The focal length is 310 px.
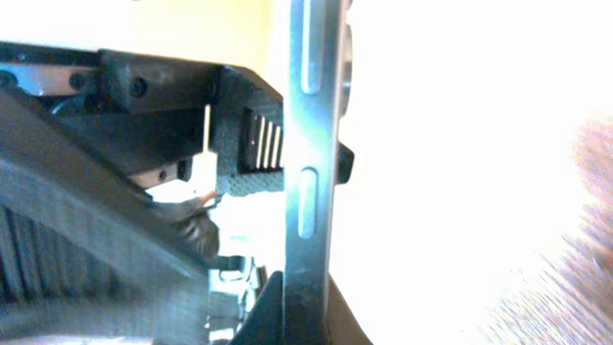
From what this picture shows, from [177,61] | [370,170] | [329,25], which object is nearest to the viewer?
[329,25]

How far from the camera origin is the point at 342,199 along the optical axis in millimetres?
257

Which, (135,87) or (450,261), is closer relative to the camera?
(135,87)

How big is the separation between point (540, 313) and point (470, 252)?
3.3cm

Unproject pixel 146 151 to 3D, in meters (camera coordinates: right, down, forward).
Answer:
(-0.072, -0.009, 0.140)

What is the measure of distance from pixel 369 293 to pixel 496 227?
0.109 meters

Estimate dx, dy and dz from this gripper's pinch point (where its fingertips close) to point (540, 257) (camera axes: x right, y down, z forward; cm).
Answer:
(8.3, -0.5, 1.3)

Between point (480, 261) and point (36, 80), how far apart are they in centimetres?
17.7

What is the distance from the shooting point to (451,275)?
0.144 meters

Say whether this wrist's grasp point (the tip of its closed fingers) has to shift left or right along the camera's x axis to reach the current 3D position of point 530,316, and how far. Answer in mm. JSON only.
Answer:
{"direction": "right", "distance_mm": 81}

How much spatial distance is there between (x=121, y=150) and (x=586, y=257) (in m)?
0.170

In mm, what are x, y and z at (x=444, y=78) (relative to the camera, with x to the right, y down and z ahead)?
(71, -47, 156)

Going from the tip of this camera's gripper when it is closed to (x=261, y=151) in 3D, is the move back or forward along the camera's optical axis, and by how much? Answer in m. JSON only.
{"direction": "forward", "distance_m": 0.057}

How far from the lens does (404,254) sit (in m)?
0.177

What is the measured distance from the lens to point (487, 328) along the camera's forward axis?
125 millimetres

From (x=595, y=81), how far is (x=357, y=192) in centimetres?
15.3

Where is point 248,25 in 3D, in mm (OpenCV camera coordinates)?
(-123, -326, 691)

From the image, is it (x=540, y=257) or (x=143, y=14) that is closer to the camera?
(x=540, y=257)

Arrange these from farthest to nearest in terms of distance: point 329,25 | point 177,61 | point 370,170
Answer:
1. point 370,170
2. point 177,61
3. point 329,25

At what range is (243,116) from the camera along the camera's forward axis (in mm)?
150

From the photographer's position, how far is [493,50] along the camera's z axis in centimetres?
13.0

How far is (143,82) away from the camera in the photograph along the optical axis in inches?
4.77

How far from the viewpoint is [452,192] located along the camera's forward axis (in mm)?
147

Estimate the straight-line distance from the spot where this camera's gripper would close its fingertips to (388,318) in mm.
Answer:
120

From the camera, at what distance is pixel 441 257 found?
0.151 meters

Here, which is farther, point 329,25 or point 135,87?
point 135,87

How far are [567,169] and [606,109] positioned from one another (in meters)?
0.020
